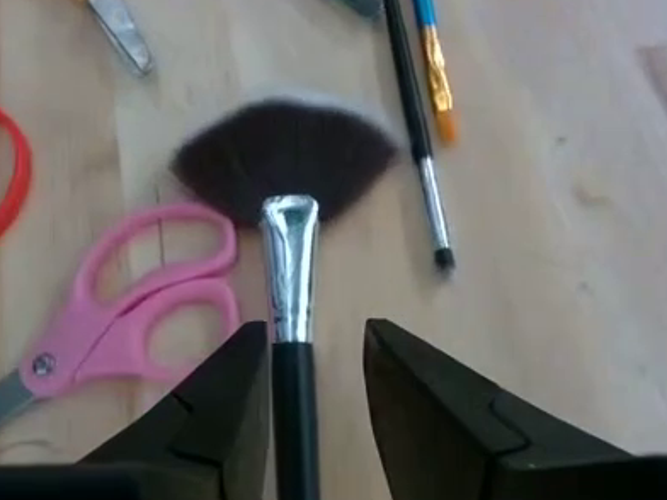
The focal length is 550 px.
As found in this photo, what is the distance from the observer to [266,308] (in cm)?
17.0

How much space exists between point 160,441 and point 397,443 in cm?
4.1

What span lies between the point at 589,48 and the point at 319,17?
0.310 feet

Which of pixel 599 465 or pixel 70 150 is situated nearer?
pixel 599 465

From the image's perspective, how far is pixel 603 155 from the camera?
0.188m

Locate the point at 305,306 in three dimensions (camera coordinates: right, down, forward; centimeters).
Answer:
(-0.8, 1.6, 16.0)

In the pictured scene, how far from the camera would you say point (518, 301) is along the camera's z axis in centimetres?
17.2

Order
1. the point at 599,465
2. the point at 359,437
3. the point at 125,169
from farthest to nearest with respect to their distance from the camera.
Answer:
1. the point at 125,169
2. the point at 359,437
3. the point at 599,465

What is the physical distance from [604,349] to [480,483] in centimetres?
12.1

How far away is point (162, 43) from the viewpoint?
204mm

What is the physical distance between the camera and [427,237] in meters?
0.179

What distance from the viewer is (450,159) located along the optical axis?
188mm

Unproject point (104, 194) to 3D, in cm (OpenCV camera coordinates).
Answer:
(-7.9, -1.9, 18.4)

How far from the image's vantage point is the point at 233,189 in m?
0.175

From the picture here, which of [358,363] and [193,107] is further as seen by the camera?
[193,107]

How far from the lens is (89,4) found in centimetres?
20.6

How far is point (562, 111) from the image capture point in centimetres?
19.3

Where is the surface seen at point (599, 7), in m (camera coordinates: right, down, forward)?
(0.093, -0.085, 0.206)

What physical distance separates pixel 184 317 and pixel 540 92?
139 mm

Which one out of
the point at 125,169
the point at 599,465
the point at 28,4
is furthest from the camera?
the point at 28,4

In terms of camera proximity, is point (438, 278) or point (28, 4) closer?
point (438, 278)

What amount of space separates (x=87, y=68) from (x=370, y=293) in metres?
0.135

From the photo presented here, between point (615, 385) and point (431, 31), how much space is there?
0.126m
